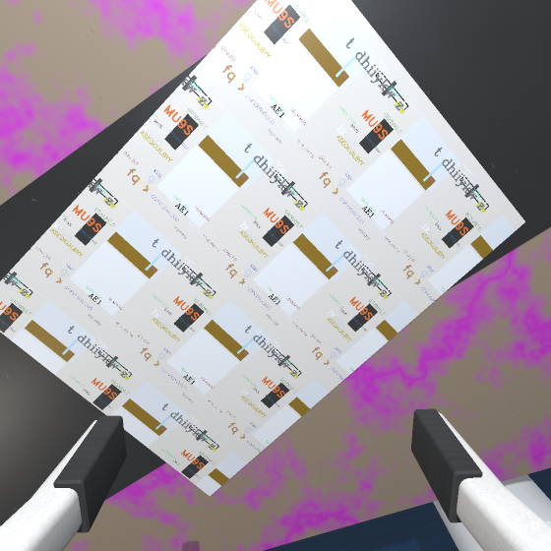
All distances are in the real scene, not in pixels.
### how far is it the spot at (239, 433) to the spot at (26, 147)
The estimated distance from the spot at (26, 147) to the spot at (239, 433) is 23.3 cm.

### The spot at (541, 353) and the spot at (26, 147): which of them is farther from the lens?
As for the spot at (541, 353) and the spot at (26, 147), the farther away is the spot at (541, 353).

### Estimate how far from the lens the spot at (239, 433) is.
Relative to the camera, the spot at (239, 433) sits at a depth of 29.2 cm.

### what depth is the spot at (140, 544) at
The spot at (140, 544) appears at a camera distance of 31.4 cm.

